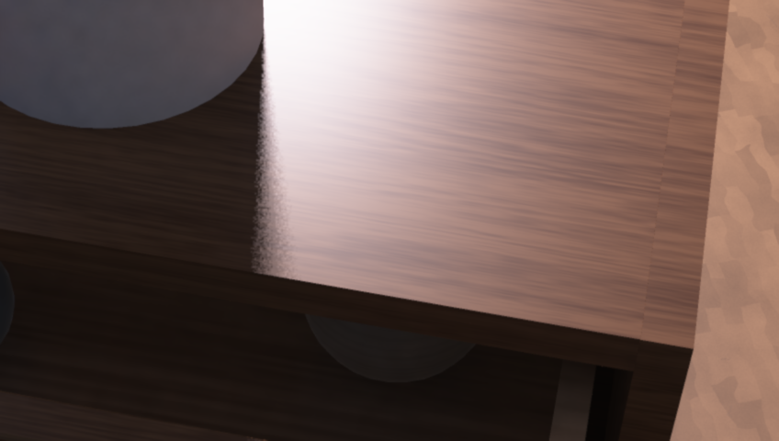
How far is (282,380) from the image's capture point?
498 millimetres

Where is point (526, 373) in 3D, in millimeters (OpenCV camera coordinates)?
(41, 46, 502)

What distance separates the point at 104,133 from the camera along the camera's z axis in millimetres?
397

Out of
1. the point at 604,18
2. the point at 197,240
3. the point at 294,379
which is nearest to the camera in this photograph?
the point at 197,240

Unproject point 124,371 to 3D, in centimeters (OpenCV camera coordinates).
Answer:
(-7.9, 4.5, 49.8)

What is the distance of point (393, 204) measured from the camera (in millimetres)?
383

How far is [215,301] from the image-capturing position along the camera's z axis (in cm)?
51.7

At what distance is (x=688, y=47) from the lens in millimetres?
422

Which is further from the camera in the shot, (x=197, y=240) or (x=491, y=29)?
(x=491, y=29)

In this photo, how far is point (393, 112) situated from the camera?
1.325 feet

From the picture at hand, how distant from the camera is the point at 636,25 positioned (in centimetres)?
42.8

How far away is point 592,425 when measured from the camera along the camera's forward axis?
493mm

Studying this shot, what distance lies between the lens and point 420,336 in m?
0.463

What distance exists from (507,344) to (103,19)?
11.6 cm

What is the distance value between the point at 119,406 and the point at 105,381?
0.010m

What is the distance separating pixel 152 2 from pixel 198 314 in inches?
6.33

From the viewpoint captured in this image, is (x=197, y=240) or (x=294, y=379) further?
(x=294, y=379)

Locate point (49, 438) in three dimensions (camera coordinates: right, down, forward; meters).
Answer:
(-0.072, 0.046, 0.354)

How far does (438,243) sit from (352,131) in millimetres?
40

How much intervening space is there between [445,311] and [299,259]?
0.035 m

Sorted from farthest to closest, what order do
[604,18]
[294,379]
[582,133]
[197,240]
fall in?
[294,379] > [604,18] > [582,133] > [197,240]

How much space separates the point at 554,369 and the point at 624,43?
12.1 cm

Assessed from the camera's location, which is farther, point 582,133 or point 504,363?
point 504,363
